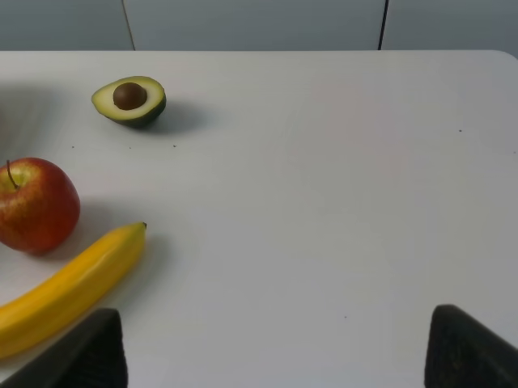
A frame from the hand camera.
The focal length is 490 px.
What left-right shift would put the TCP in line with the yellow banana?
0.147 metres to the left
What lateral offset separates the red apple from the gripper's fingertips?
0.180 metres to the left
How deep is the red apple relative to the fingertips, in the gripper's pointing direction?
0.283 metres
Does the TCP fall short of the yellow banana after 0.5 metres along its heading?
no
